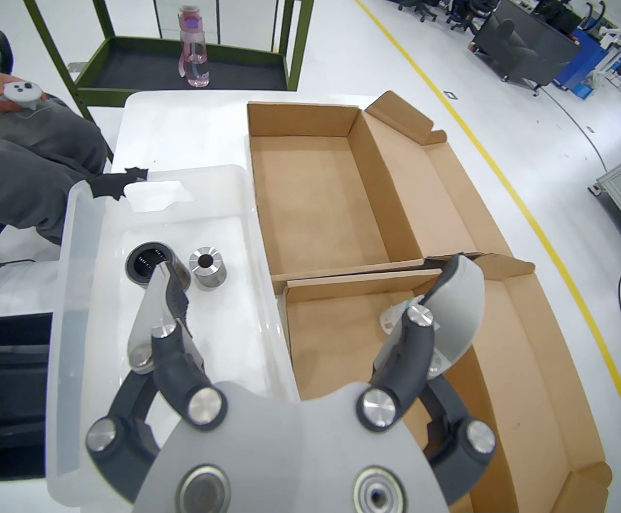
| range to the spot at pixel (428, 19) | 10 feet |
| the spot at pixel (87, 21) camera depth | 5 feet |
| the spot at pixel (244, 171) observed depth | 1 foot |
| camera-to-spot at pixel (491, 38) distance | 8 feet |
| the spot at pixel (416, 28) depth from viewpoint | 9 feet |
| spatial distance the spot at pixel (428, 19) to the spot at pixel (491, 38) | 3 feet |
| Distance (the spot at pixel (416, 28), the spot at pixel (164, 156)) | 12 feet |
